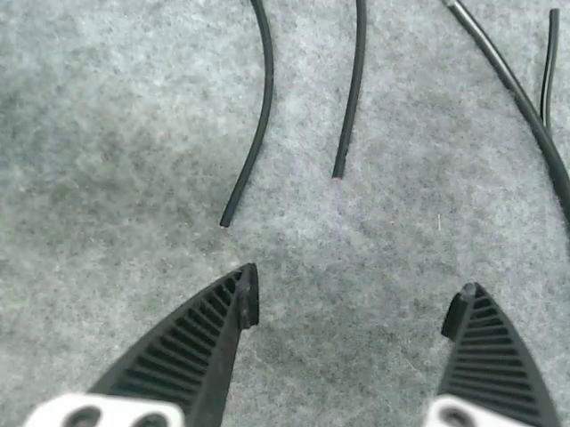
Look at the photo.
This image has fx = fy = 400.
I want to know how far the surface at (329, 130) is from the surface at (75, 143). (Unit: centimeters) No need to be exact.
9 centimeters

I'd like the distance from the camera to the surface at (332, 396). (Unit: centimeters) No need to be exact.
15 centimeters

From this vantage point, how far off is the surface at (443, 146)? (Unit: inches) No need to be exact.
7 inches

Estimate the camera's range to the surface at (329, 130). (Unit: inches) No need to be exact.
6 inches

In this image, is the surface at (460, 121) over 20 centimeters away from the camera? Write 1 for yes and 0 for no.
0

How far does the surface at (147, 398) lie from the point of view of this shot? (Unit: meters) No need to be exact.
0.08 meters

